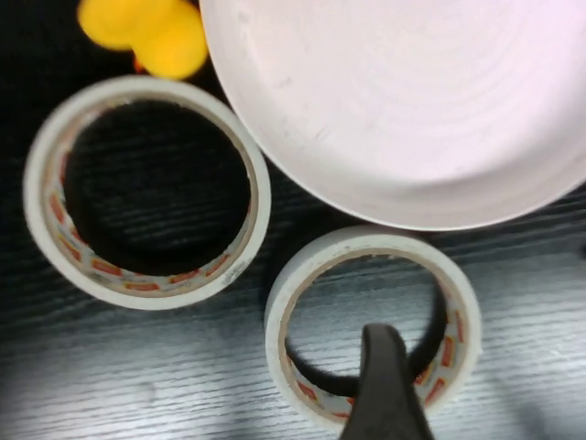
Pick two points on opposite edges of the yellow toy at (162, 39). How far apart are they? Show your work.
Physical span ≈ 4.1 cm
Endpoints: (92, 39), (204, 39)
Span in pixels = 204 - 92 = 112 px
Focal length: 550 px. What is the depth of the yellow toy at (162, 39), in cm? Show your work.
Distance = focal length × physical span / span in pixels = 550 × 4.1 / 112 = 20.1 cm
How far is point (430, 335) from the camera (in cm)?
26.0
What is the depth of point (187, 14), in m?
0.210
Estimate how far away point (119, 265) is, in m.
0.241
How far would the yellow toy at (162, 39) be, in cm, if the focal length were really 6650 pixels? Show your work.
Distance = focal length × physical span / span in pixels = 6650 × 4.1 / 112 = 243.4 cm
